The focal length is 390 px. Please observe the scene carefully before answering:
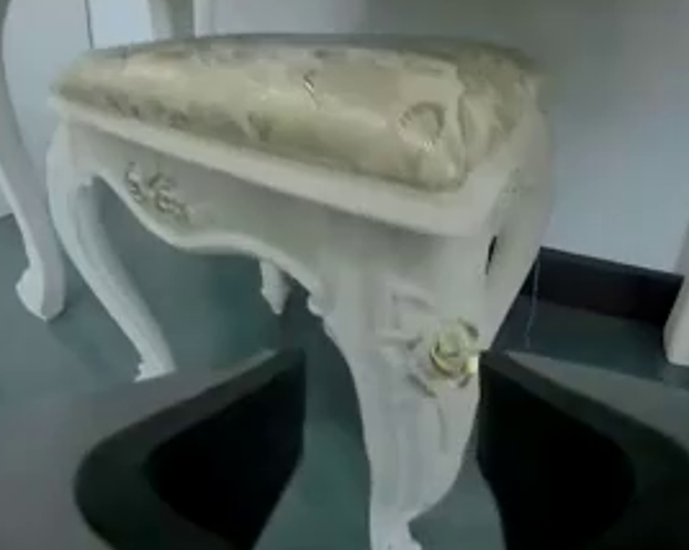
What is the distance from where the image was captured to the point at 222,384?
0.308 feet

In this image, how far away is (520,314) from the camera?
0.599 metres

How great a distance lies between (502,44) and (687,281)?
1.328 ft

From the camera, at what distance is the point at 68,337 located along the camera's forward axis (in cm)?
62.8

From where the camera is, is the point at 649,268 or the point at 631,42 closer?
the point at 631,42

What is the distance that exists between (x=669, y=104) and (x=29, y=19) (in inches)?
56.08

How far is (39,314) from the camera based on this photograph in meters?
0.634

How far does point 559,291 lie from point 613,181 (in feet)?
0.669

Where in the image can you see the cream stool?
(299, 114)

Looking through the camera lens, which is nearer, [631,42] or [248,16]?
[631,42]

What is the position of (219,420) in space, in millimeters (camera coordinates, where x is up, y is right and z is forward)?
(-31, -26, 83)

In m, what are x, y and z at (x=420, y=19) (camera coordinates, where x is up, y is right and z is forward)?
(0.335, 0.099, 0.434)

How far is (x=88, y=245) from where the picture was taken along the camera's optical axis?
34.5cm

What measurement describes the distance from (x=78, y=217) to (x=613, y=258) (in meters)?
0.674

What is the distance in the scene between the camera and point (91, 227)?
0.335 metres

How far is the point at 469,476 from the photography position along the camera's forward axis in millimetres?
430

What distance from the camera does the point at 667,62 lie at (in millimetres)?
330

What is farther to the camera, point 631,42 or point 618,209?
point 618,209
